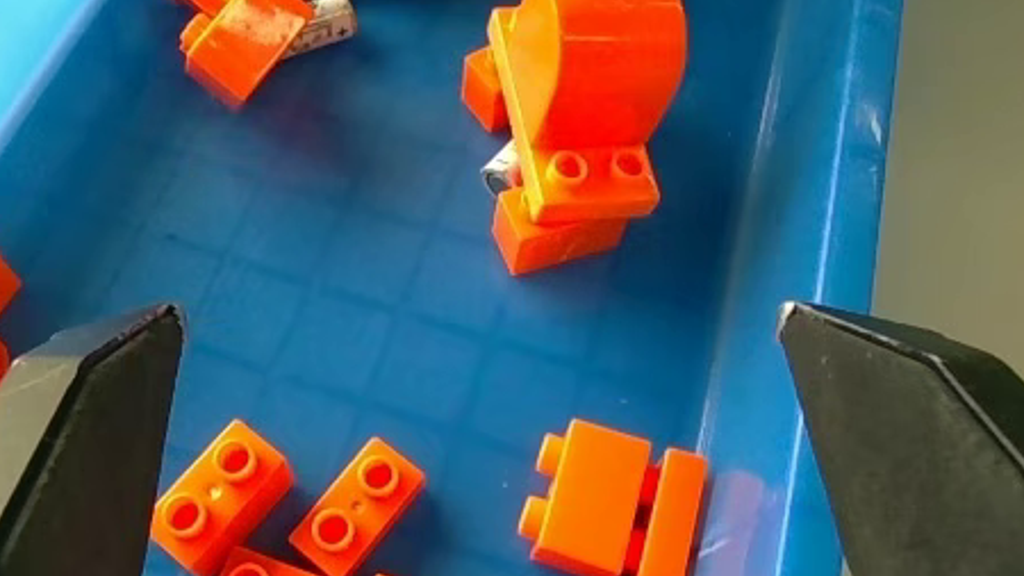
estimated width of the orange brick at x=378, y=486 (mm): 15
the orange brick at x=378, y=486 longest dimension (mm): 28
